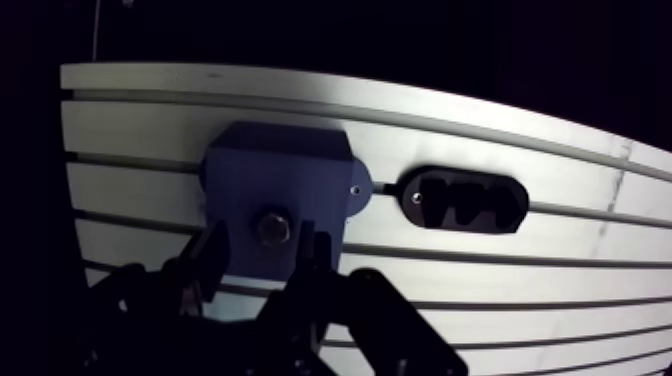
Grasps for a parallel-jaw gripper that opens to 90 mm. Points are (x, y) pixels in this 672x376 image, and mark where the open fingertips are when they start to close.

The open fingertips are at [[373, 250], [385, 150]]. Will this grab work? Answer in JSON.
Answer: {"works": false, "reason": "misses"}

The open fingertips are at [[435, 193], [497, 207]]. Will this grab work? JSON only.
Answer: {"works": false, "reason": "too_narrow"}

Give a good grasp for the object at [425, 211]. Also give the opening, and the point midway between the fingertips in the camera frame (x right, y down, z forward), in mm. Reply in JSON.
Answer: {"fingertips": [[465, 150], [469, 245]], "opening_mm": 76, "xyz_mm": [98, 2, 264]}

